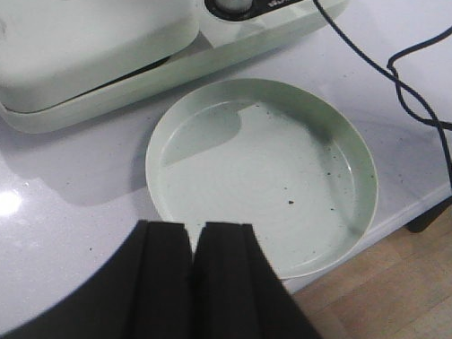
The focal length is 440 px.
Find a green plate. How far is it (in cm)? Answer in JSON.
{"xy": [255, 152], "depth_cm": 37.8}
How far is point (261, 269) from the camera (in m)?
0.09
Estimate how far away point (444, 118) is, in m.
0.42
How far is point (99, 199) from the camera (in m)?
0.35
